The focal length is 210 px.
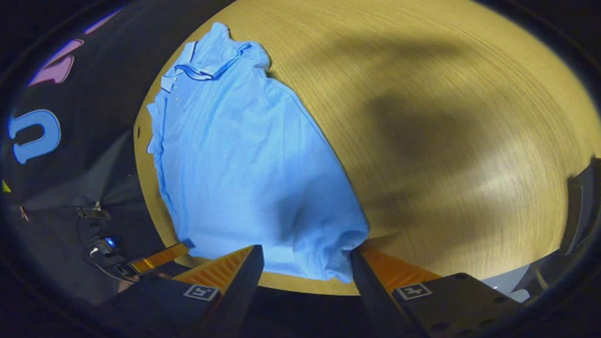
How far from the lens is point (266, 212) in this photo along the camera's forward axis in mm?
199

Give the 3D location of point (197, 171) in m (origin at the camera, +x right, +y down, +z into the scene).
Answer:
(-0.151, 0.001, 0.283)

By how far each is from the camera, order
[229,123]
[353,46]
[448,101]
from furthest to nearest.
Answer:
[229,123]
[353,46]
[448,101]

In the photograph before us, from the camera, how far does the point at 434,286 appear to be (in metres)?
0.06

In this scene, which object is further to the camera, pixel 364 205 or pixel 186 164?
pixel 186 164

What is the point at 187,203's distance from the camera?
0.992ft

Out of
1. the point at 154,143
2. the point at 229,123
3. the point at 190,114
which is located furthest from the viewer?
the point at 154,143

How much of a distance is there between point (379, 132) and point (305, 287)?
18.5 cm

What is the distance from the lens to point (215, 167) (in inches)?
10.01

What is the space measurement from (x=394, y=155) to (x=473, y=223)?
0.08 m

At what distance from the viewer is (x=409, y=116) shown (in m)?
0.13

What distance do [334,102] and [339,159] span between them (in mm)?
56

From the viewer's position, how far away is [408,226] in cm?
13.3

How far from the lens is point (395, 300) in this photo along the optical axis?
0.06m

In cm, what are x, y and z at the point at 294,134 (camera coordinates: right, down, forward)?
(-0.6, -3.6, 18.7)

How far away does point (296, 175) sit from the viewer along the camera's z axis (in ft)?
0.60

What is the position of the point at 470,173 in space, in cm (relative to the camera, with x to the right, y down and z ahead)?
(11.4, 0.0, 10.7)

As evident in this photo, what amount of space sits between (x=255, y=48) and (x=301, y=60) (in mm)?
76

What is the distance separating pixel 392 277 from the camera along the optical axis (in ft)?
0.28

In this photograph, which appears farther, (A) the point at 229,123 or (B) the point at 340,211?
(A) the point at 229,123

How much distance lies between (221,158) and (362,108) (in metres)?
0.18

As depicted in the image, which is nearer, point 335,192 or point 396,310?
point 396,310

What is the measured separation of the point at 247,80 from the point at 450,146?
216 mm
